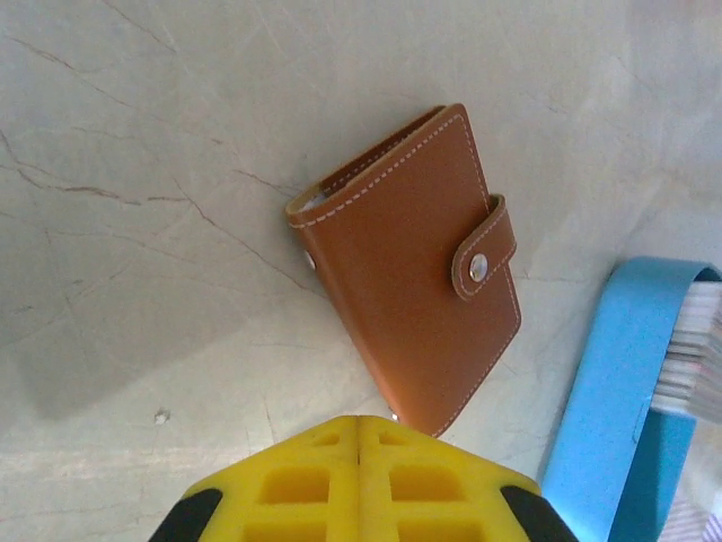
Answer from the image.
what depth is pixel 505,490 at
Answer in meters. A rough figure will do. Leave out the unit.
Answer: 0.06
how far away is pixel 575,379 from the camera in this shot
Answer in meters. A rough figure will do. Leave out the unit.
Answer: 0.26
The card holder at 412,272 or the credit cards at 690,351, farther from camera?
Answer: credit cards
Please compute the straight-line distance between the card holder at 412,272 and the credit cards at 690,351. Answer in meters. A rough figure will do. Leave out the unit.
Answer: 0.18
At what distance from the camera does pixel 99,183 appear? Answer in meters. A rough figure will do. Leave out the unit.
Answer: 0.10
